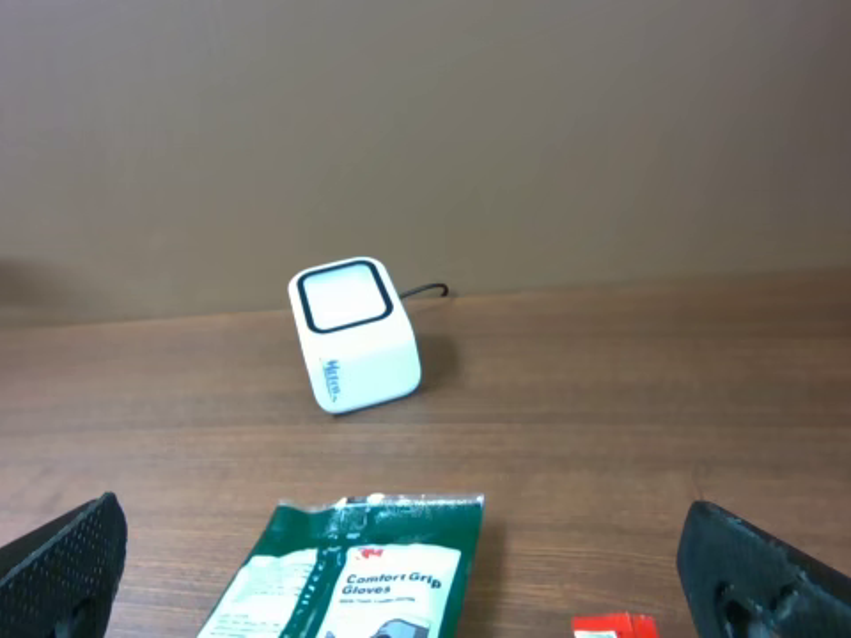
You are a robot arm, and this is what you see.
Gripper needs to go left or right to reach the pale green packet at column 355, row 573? Left
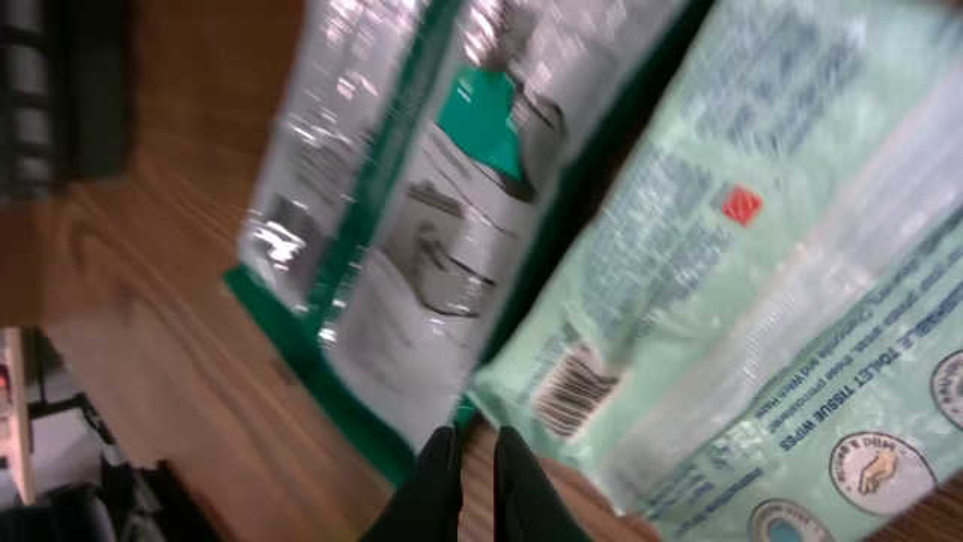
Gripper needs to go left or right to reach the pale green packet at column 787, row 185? Right
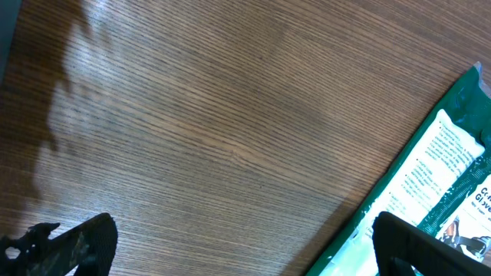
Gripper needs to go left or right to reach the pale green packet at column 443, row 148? Right
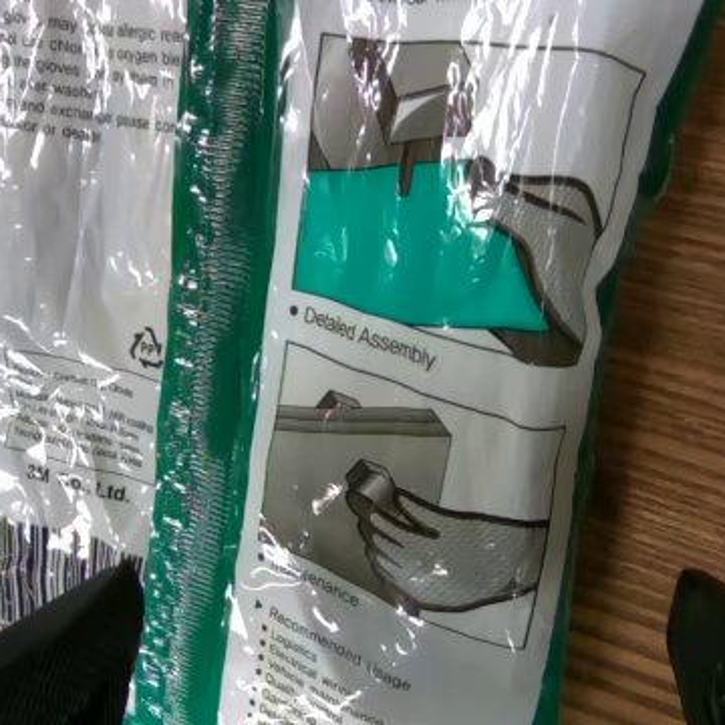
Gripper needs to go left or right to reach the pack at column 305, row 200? Left
